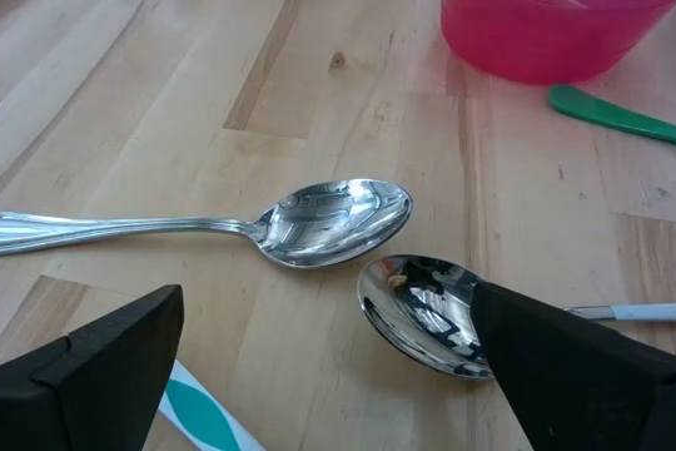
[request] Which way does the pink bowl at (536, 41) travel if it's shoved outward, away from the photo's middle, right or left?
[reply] right
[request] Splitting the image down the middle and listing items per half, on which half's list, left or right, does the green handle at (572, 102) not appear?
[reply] left
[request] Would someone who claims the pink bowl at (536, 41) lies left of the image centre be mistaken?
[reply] yes
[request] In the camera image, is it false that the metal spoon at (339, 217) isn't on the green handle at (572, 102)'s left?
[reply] yes
